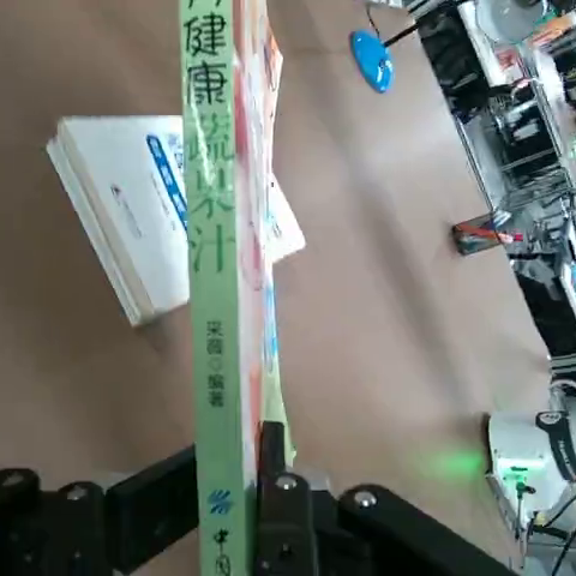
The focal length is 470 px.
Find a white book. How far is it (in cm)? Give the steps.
Location: (118, 165)
Opposite edges: (113, 117), (124, 310)
Size in pixels = √((124 − 113)² + (310 − 117)²) = 193 px
Real size ≈ 17.0 cm
Depth = focal length × real size / size in pixels = 470 × 17.0 / 193 = 41.4 cm
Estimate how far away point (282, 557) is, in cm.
7.7
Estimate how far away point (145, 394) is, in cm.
40.6
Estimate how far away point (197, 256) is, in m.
0.097
